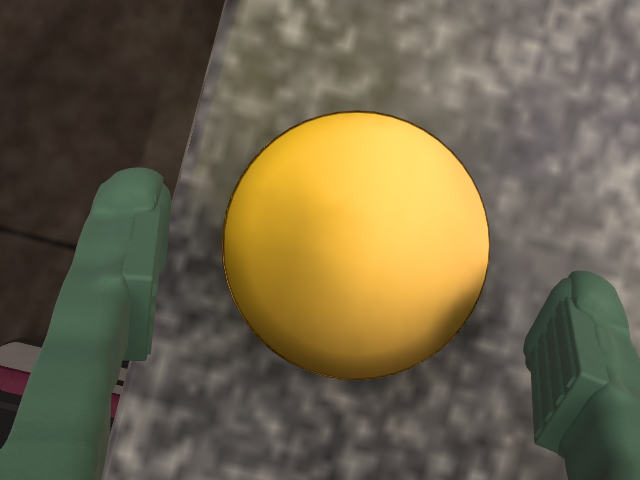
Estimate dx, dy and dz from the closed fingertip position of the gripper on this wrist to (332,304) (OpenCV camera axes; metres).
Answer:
(-0.006, 0.011, 0.012)

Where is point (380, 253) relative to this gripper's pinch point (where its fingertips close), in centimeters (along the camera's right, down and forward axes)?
(0.8, -0.3, 1.2)

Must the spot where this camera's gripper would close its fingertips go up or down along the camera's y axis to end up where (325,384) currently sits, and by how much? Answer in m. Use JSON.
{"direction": "down", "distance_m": 0.038}

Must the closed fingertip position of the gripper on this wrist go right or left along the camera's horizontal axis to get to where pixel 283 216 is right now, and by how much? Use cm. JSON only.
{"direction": "left", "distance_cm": 2.0}

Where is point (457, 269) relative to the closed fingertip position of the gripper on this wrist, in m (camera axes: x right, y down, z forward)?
(0.030, 0.001, 0.013)

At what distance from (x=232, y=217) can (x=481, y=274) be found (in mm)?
73

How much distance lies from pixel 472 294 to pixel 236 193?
0.241ft

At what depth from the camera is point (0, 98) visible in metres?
1.025

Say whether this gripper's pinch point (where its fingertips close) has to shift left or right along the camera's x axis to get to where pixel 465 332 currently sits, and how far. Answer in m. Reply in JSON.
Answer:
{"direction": "right", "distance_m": 0.037}

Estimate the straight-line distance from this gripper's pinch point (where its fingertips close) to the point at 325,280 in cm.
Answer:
1.5

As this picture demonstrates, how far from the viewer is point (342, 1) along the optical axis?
16.1 cm

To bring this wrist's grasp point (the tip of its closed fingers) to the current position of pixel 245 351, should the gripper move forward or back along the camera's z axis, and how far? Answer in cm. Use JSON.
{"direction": "forward", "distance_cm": 2.6}

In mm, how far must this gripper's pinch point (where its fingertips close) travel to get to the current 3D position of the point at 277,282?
25

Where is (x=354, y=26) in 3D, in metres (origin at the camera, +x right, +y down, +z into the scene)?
(0.011, -0.067, 0.161)

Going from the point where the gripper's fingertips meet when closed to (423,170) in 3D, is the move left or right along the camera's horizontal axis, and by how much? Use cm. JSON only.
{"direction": "right", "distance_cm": 2.0}

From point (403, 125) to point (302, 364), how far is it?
0.243 feet

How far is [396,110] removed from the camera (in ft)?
0.532

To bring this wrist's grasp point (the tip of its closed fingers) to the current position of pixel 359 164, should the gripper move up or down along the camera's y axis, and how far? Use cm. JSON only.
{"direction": "up", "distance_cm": 2.9}

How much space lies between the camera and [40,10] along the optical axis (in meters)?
1.026

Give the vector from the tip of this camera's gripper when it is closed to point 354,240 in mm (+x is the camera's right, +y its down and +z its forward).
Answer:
(0, -7, 12)
